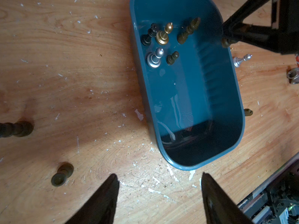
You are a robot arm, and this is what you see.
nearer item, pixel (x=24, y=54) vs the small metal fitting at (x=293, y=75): pixel (x=24, y=54)
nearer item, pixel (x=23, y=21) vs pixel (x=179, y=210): pixel (x=23, y=21)
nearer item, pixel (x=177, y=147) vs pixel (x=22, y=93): pixel (x=22, y=93)
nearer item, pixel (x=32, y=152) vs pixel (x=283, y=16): pixel (x=283, y=16)
